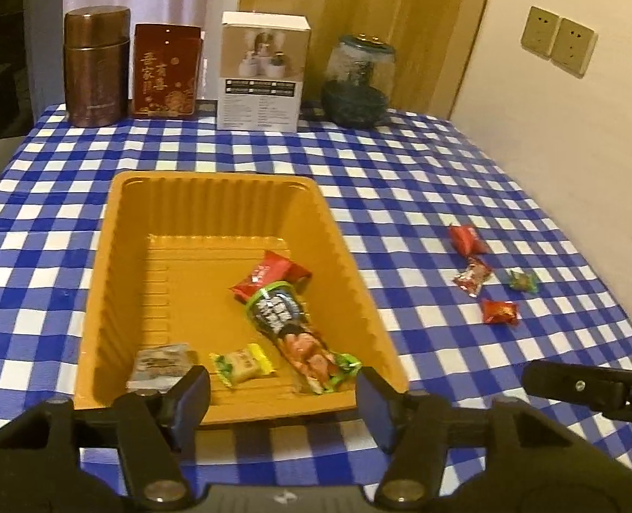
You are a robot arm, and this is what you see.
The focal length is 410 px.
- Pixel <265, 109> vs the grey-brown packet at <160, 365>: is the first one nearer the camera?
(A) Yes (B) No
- B
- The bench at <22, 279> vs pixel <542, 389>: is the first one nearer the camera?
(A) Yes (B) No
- B
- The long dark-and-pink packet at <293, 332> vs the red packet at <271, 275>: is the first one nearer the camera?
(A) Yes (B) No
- A
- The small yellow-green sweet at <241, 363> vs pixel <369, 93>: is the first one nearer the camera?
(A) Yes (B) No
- A
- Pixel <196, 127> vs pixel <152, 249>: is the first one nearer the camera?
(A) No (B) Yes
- A
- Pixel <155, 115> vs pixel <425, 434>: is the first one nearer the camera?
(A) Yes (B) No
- B
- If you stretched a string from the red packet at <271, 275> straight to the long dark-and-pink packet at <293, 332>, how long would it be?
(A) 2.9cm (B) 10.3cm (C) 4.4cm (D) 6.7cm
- D
